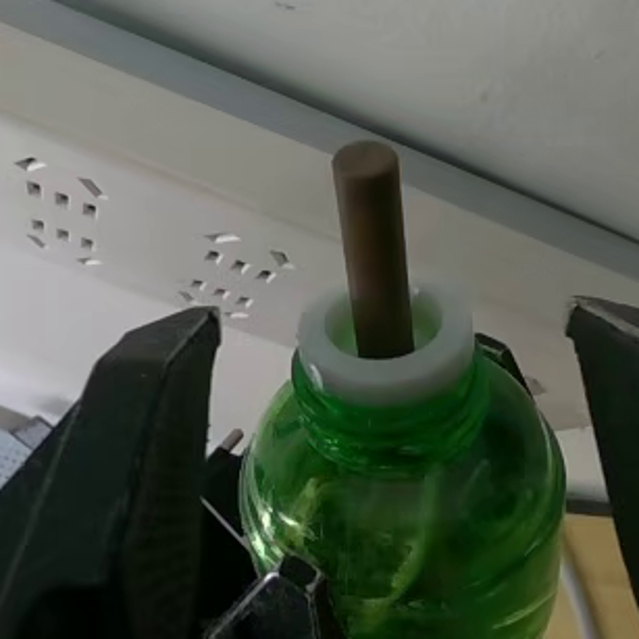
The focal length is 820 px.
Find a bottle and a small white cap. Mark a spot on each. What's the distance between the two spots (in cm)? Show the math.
Bottle: pixel (404, 473), depth ≈ 10.0 cm
Small white cap: pixel (442, 323), depth ≈ 10.0 cm
Gap across the image ≈ 1.9 cm
Depth gap = 10.0 - 10.0 = 0.0 cm
Straight-line distance = √(gap across the image² + depth gap²) = √(1.9² + 0.0²) = 1.9 cm
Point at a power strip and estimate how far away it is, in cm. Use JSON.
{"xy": [113, 157], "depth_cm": 15.0}
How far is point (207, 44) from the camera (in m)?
0.161
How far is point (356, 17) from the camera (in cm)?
13.7
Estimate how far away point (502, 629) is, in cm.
10.7
